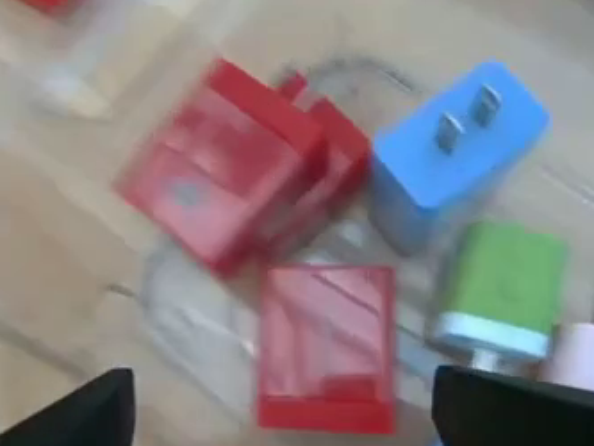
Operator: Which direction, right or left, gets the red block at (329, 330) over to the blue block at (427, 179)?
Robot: Right.
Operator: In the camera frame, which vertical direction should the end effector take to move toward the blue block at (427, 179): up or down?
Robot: Up.
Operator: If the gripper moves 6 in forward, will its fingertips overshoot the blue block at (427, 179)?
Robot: Yes.
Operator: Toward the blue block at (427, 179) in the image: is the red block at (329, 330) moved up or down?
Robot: Up.
